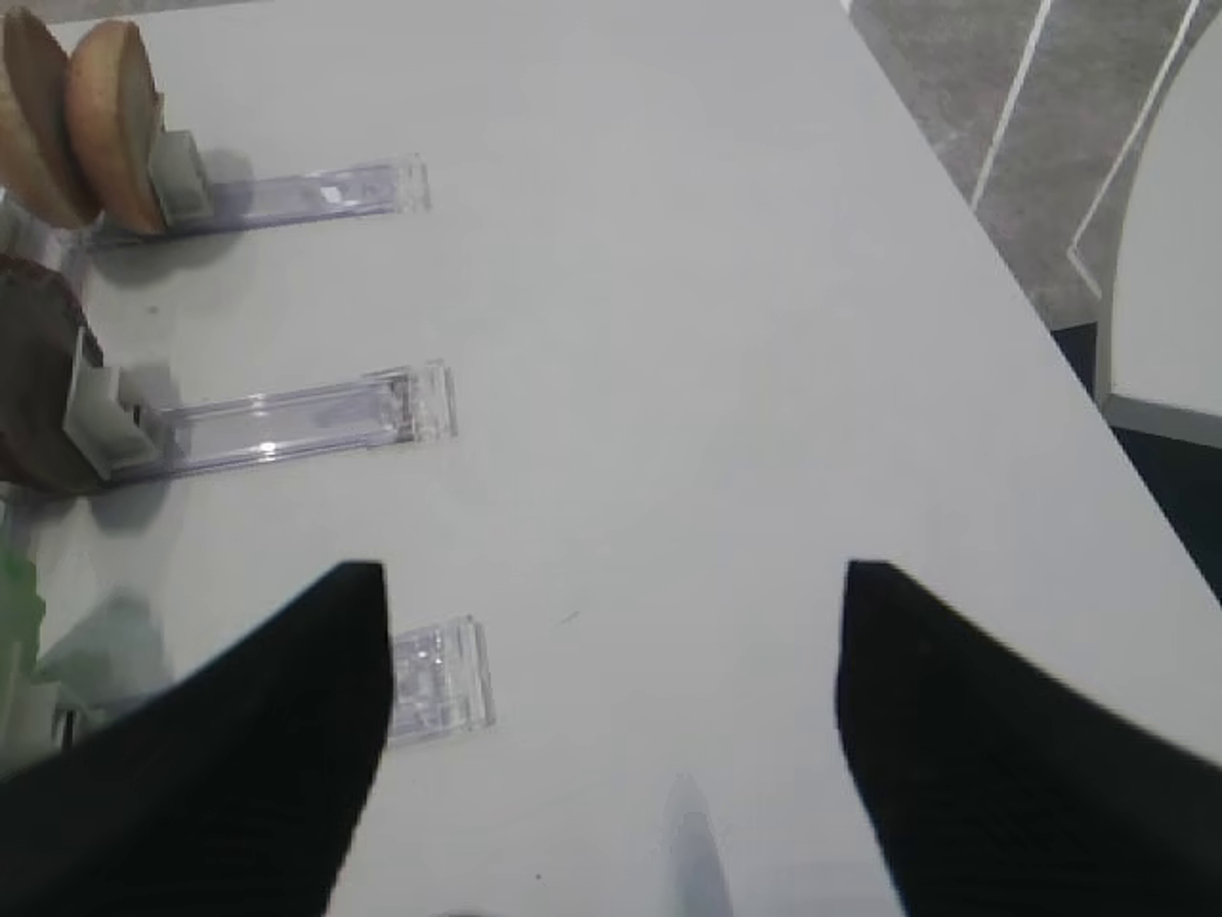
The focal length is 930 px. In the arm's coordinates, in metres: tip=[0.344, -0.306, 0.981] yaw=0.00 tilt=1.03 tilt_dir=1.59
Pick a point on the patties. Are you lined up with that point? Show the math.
Patties: at (29, 375)
Spot straight below the gripper: (626, 899)
Gap right in the picture ≈ -0.179 m
Gap up in the picture ≈ 0.130 m
Picture right, in the arm's axes = (cos(yaw), sin(yaw)) = (cos(0.00), sin(0.00)) = (1.000, 0.000)
Picture up, in the arm's axes = (-sin(yaw), cos(yaw)) = (0.000, 1.000)
Move = gap right × picture right + gap up × picture up = -0.179 × (1.000, 0.000) + 0.130 × (0.000, 1.000) = (-0.179, 0.130) m
Target = tip + move = (0.344, -0.306) + (-0.179, 0.130) = (0.165, -0.176) m
Distance to move = √((-0.179)² + 0.130²) = 0.221 m
Lined up (within 0.02 m)? 0.221 ≥ 0.02, so no
